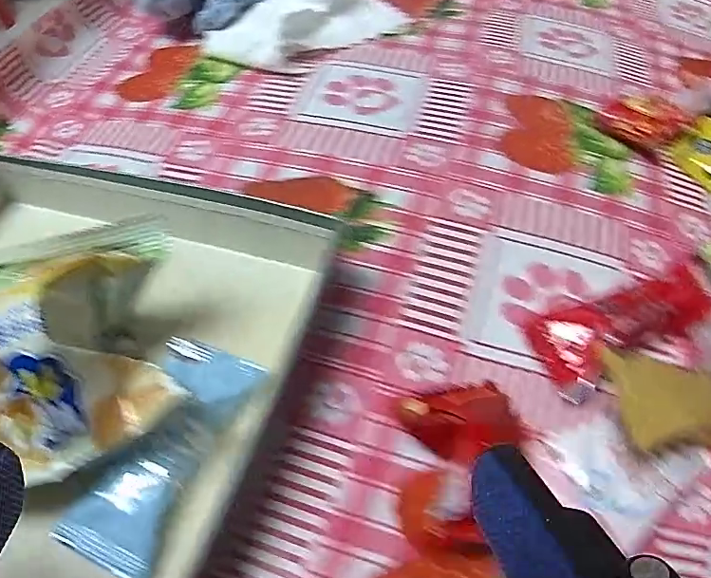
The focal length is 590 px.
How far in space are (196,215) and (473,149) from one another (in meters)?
0.154

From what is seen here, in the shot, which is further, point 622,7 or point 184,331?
point 622,7

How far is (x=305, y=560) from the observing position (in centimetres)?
18.7

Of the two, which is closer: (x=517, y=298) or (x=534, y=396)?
(x=534, y=396)

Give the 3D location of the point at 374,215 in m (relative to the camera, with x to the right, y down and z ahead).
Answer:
(0.010, -0.035, 0.284)

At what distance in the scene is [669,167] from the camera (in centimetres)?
30.7

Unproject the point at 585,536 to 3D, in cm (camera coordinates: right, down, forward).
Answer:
(3.9, 3.9, 8.4)

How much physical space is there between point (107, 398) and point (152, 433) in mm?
21

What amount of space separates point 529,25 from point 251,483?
1.245ft

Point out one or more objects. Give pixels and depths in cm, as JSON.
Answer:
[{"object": "crinkled red foil wrapper", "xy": [464, 428], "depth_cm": 19.2}]

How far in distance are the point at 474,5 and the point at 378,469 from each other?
1.224 feet

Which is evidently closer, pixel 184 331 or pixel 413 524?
pixel 413 524

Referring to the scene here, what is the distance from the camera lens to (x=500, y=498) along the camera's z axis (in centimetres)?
10.4

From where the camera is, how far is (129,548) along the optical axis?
0.175 m

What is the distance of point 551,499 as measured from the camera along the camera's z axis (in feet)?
0.310

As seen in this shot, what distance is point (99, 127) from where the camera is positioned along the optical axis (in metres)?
0.334

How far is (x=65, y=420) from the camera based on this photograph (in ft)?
0.581

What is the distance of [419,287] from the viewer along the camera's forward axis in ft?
0.847
